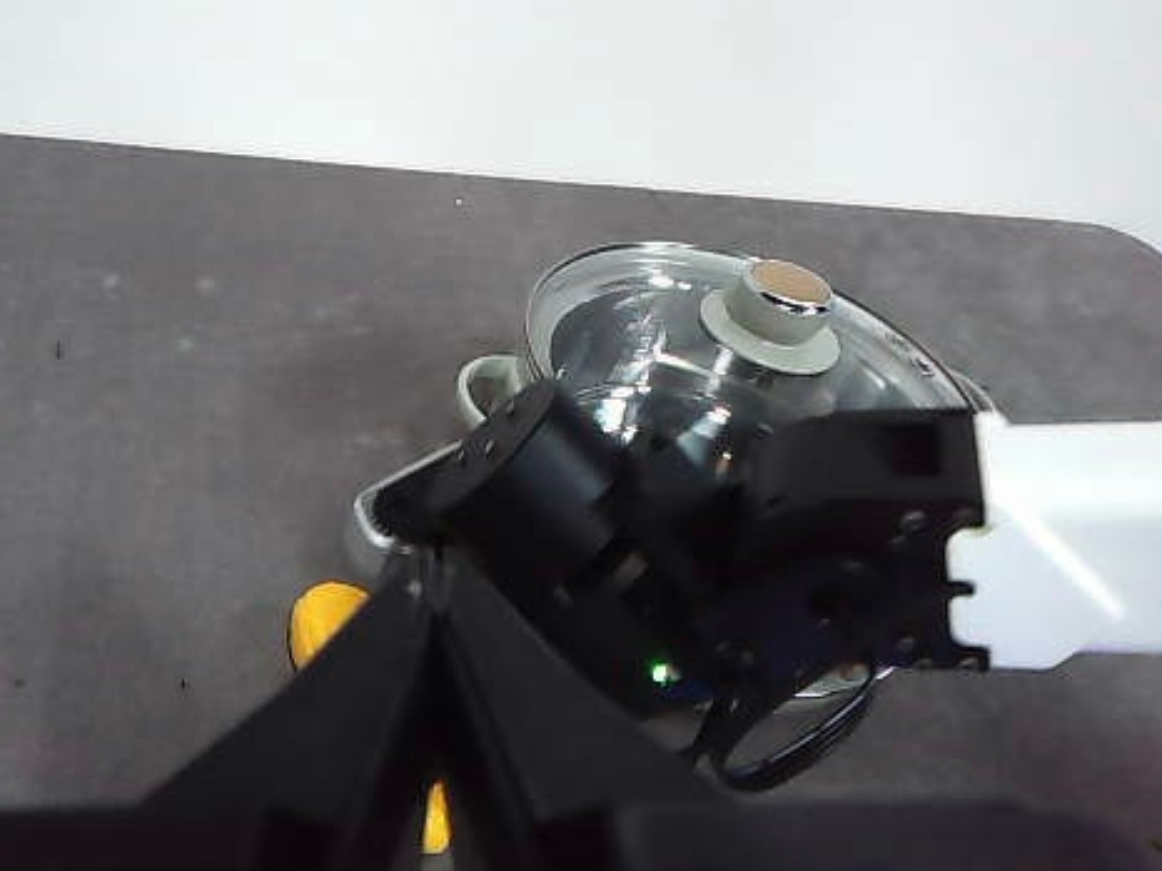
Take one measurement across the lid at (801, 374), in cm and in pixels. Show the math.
Physical size ≈ 23.1 cm
Edge pixels: (527, 330), (967, 402)
Size in pixels = √((967 - 527)² + (402 - 330)²) = 446 px
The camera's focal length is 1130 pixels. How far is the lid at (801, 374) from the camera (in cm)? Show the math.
Distance from the camera = focal length × physical size / size in pixels = 1130 × 23.1 / 446 = 58.5 cm
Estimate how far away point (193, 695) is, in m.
0.521
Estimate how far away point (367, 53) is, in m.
0.907
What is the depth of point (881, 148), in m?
1.063
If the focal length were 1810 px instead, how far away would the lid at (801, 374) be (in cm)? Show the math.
Distance from the camera = focal length × physical size / size in pixels = 1810 × 23.1 / 446 = 93.7 cm
